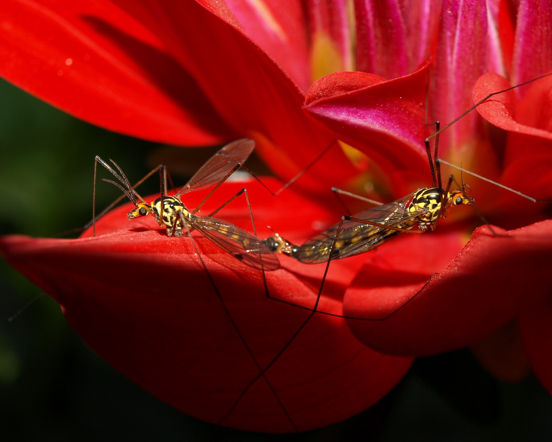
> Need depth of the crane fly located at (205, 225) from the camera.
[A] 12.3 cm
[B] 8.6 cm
[B]
